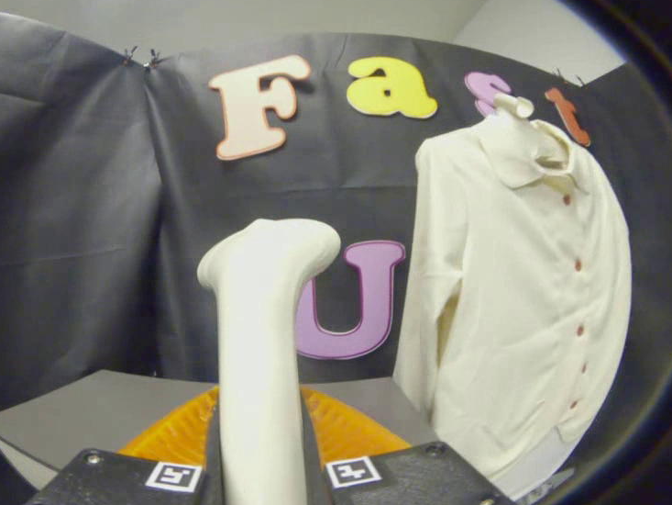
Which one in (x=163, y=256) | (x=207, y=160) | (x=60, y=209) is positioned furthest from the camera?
(x=207, y=160)

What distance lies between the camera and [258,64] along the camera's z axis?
0.630m

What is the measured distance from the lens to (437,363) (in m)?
0.297

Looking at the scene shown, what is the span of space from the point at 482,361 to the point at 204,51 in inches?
40.60

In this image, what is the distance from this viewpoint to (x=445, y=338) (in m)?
0.296

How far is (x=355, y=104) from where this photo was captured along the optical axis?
0.645 meters

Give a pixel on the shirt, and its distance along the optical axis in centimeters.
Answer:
(519, 297), 29.7 centimeters

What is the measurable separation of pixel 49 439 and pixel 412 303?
464 mm

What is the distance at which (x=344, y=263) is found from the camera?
605mm

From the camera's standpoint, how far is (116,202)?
467 mm

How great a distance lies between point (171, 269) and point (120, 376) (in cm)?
27.9

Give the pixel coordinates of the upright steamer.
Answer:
[262, 334]

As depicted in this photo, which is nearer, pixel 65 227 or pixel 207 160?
pixel 65 227

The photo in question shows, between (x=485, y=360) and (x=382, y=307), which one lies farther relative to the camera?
(x=382, y=307)

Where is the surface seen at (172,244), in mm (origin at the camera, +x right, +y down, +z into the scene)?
(-343, -22, 570)

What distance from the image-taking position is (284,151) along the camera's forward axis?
622 millimetres

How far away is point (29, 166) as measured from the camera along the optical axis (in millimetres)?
296

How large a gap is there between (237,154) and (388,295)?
18.63 inches

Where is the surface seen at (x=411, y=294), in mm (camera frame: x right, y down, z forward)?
(91, 55, 349)
